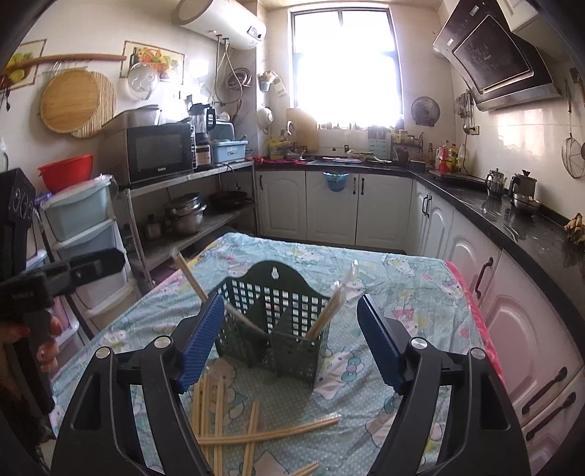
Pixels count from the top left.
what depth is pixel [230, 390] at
0.27 metres
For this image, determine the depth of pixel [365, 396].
0.25 metres
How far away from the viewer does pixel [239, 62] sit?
1.60 metres
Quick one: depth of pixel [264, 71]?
1.78 metres
